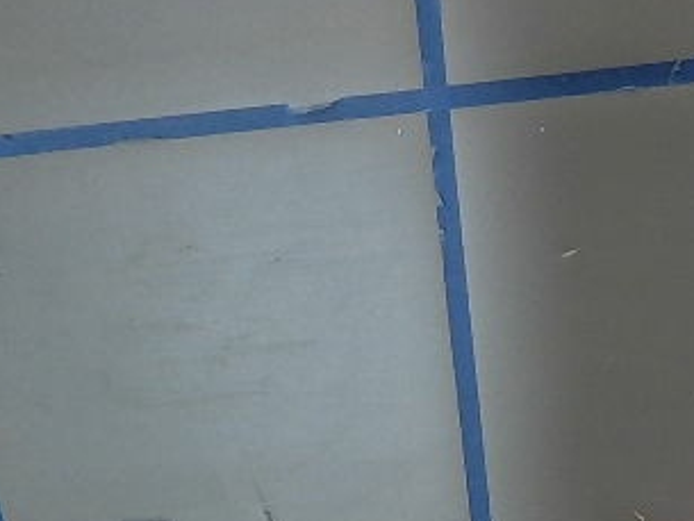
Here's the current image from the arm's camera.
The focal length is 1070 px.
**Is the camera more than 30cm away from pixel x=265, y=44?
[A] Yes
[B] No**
A

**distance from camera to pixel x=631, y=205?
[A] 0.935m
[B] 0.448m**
B

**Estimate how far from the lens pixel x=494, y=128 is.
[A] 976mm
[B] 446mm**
B

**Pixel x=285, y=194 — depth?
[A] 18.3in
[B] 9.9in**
A

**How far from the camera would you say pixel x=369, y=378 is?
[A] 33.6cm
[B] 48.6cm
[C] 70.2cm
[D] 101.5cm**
B

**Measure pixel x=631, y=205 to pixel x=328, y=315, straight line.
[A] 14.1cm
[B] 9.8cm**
A

